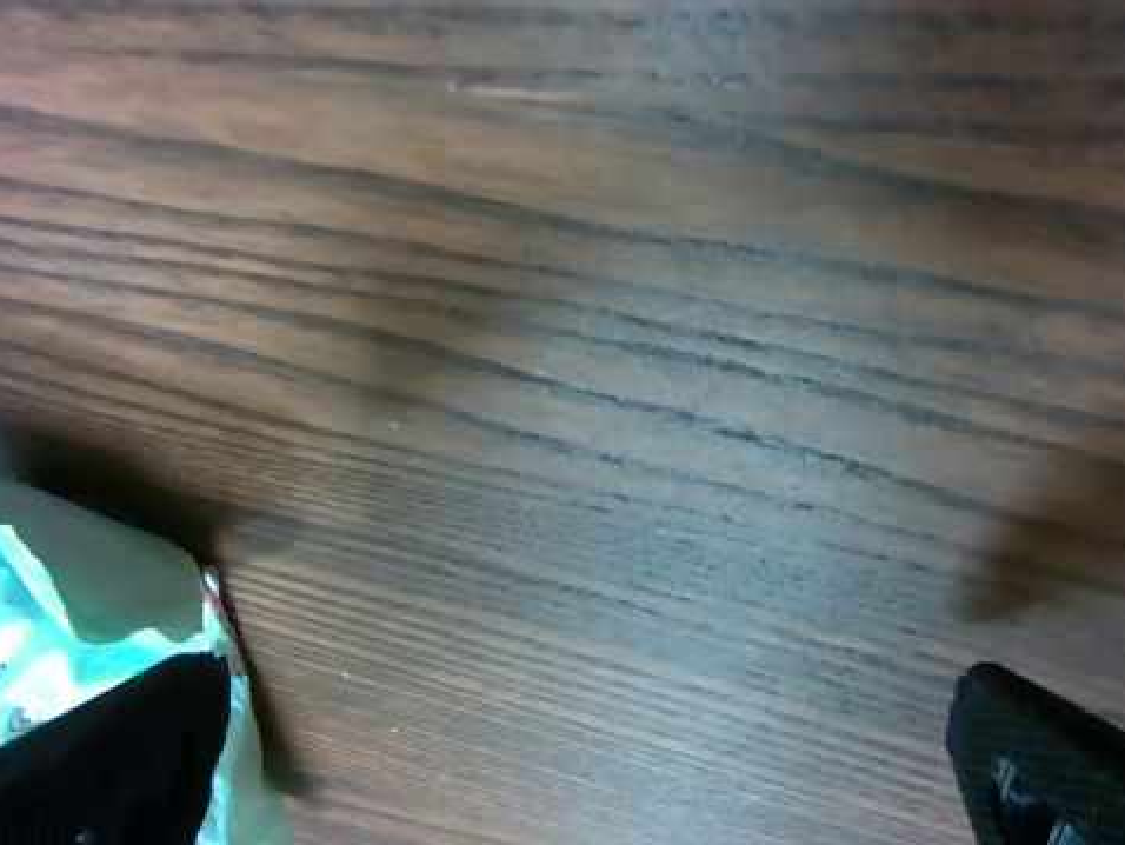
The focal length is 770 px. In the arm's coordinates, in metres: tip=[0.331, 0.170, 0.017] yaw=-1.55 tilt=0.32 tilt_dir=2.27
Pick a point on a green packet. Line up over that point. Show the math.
Green packet: pixel (17, 601)
Where the gripper would land: (629, 561)
Gap right in the image ≈ -0.089 m
Gap up in the image ≈ -0.007 m
Image right, in the arm's axes = (cos(yaw), sin(yaw)) = (cos(-1.55), sin(-1.55)) = (0.021, -1.000)
Image up, in the arm's axes = (-sin(yaw), cos(yaw)) = (1.000, 0.021)
Move = gap right × image right + gap up × image up = -0.089 × (0.021, -1.000) + (-0.007) × (1.000, 0.021) = (-0.009, 0.089) m
New position = tip + move = (0.331, 0.170) + (-0.009, 0.089) = (0.322, 0.259) m
Length of the move = √((-0.009)² + 0.089²) = 0.089 m
Lined up before the move (within 0.02 m)? 0.089 ≥ 0.02, so no
